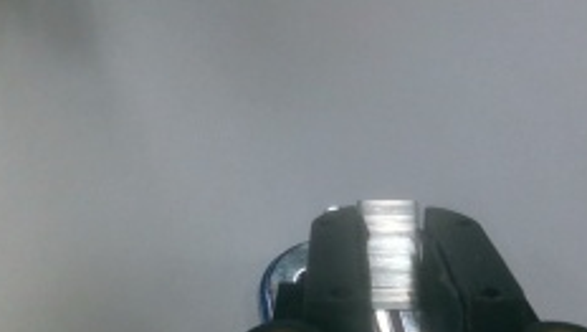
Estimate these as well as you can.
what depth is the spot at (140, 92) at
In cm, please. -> Close to 23.1 cm.
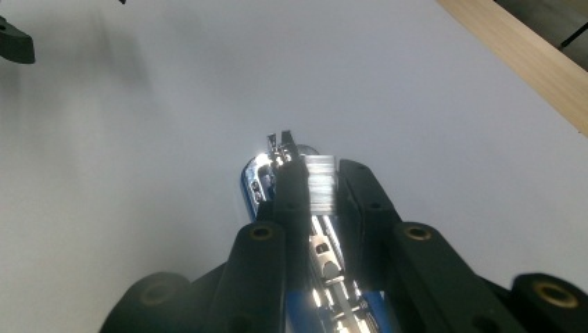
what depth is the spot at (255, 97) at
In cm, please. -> Close to 25.1 cm.
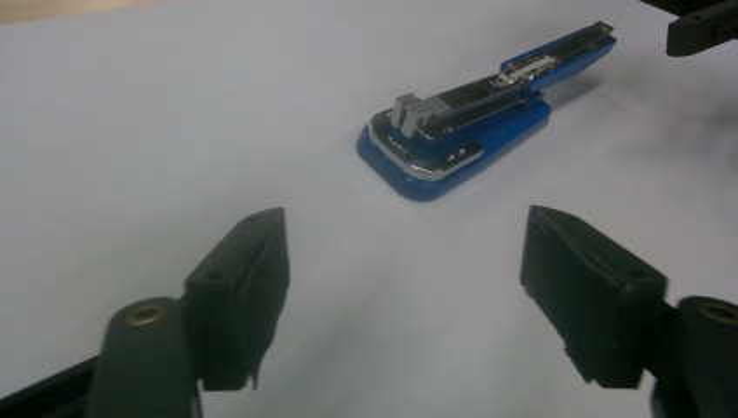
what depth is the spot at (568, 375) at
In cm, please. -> Close to 14.8 cm.
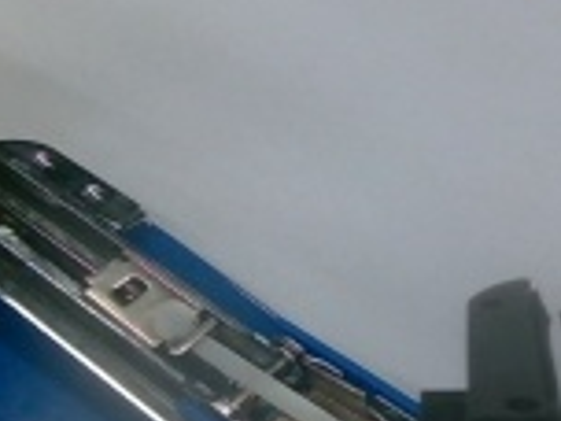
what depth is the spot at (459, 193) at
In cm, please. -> Close to 22.0 cm.
